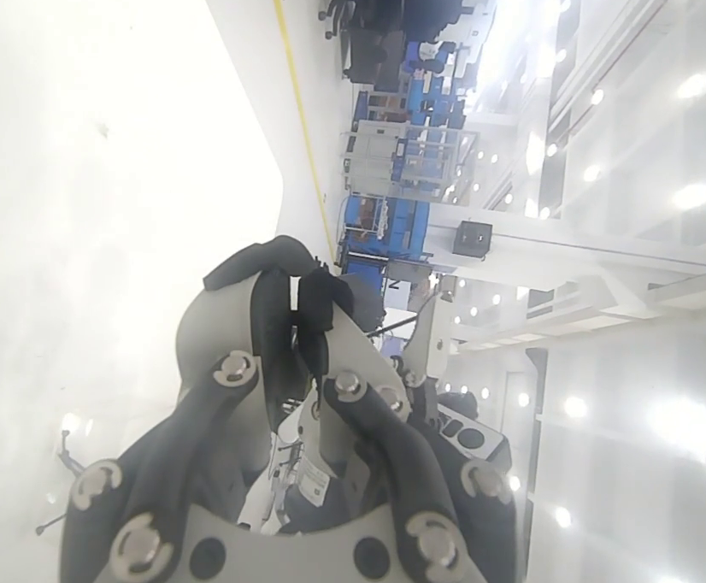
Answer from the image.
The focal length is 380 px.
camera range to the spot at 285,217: 10.3 feet.
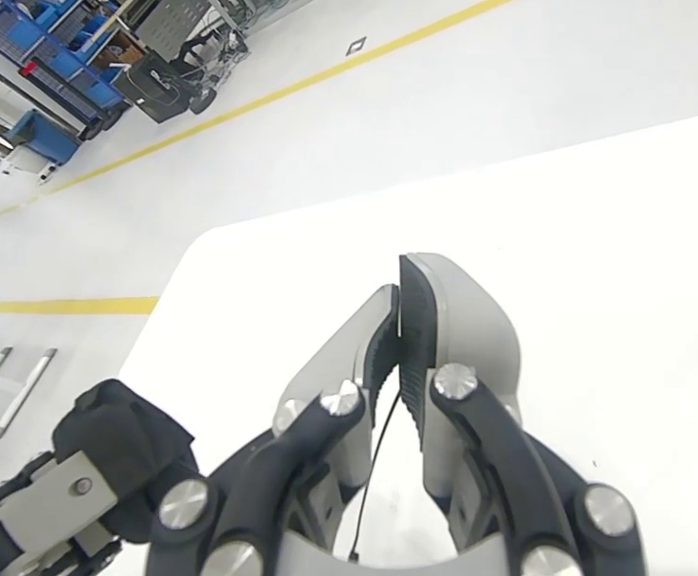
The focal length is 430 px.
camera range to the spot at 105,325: 7.8 feet.
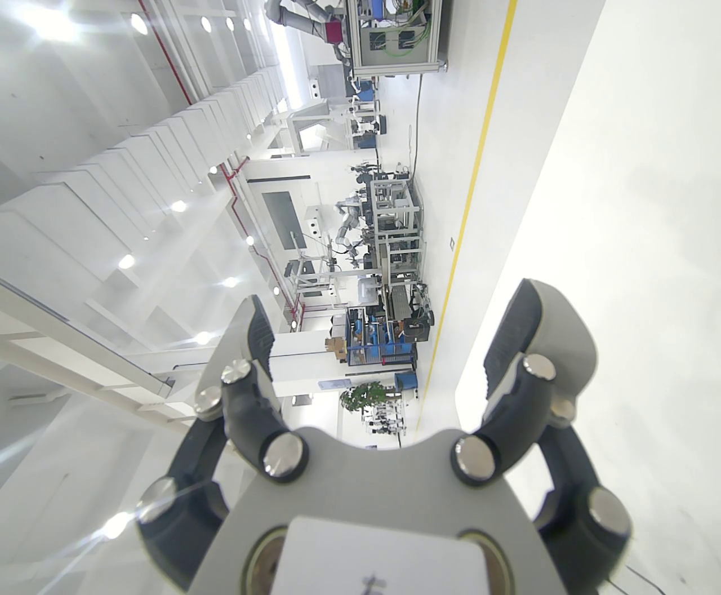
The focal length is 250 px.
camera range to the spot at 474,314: 7.6 feet.
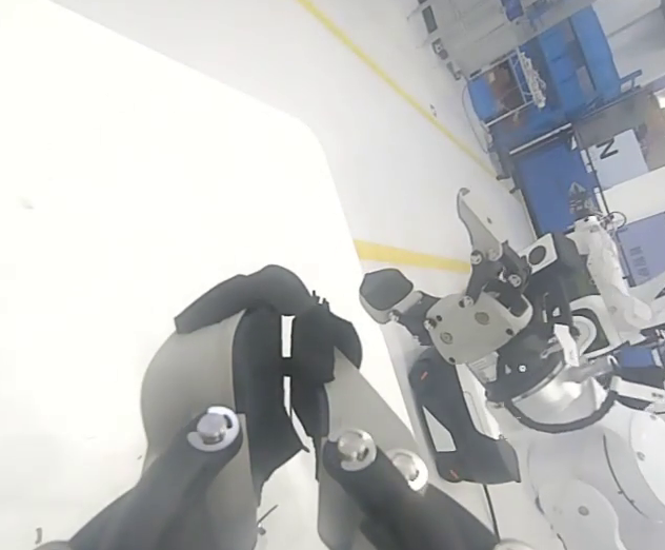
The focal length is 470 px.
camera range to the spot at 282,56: 7.5 feet.
